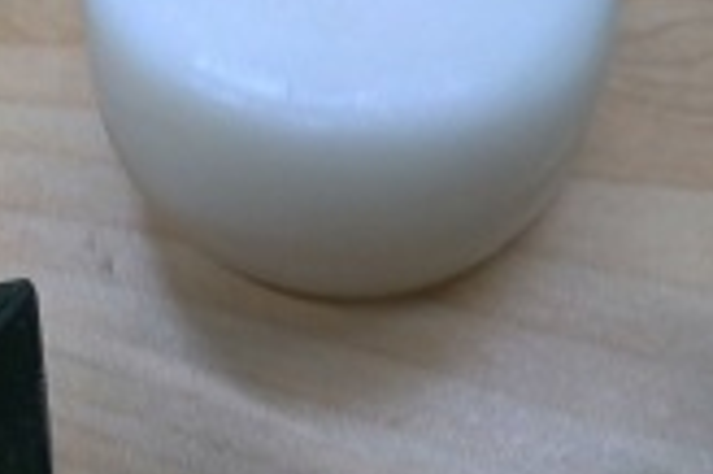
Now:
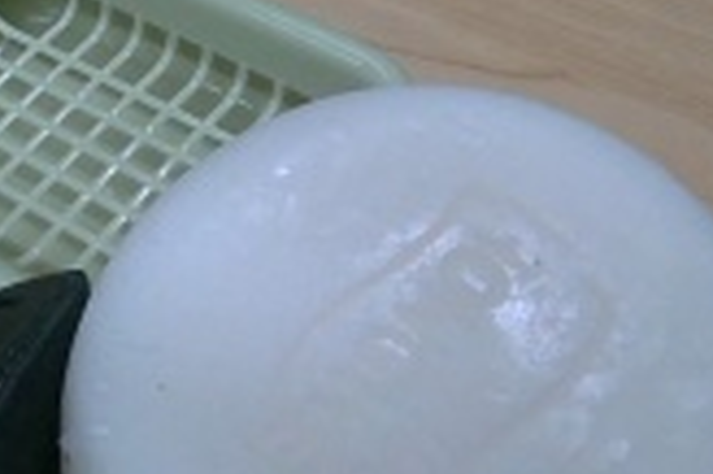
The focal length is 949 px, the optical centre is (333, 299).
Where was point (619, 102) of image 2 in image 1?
out of view
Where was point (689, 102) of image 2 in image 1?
out of view
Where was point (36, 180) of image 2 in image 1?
out of view
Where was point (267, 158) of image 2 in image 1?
moved
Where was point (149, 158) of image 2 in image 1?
out of view
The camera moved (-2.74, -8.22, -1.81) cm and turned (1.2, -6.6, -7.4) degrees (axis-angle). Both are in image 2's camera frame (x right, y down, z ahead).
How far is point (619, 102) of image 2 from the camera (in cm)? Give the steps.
Match in image 1: out of view, so can't triangulate
Depth ≈ 22.0 cm
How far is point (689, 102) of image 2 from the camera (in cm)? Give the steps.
Match in image 1: out of view, so can't triangulate
Depth ≈ 21.8 cm
